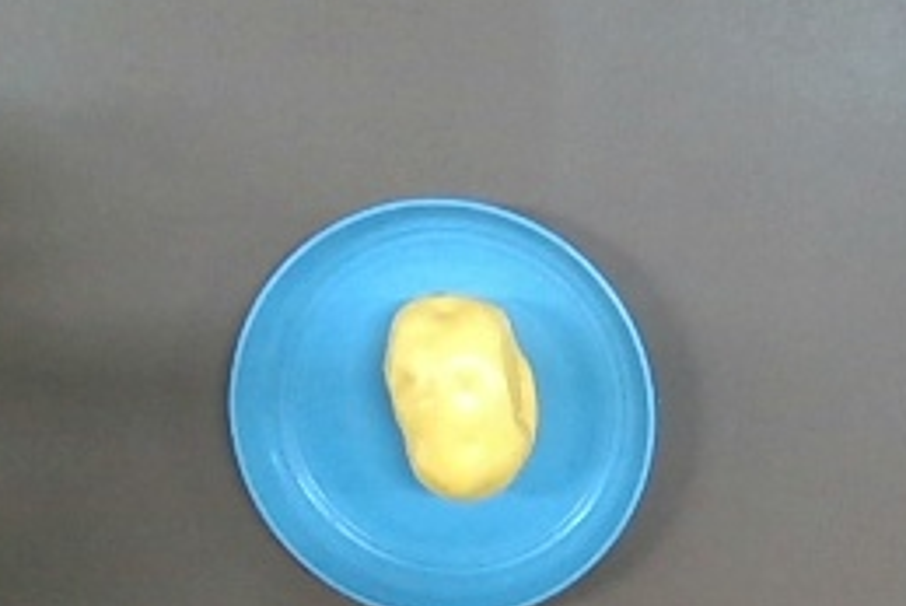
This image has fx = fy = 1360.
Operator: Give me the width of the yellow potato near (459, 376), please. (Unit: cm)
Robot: 6.3 cm.
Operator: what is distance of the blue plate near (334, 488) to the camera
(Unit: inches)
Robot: 25.6 in.
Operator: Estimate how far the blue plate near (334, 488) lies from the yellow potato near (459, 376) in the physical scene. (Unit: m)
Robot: 0.104 m.
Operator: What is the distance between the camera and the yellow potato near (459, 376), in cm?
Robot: 58.9 cm.
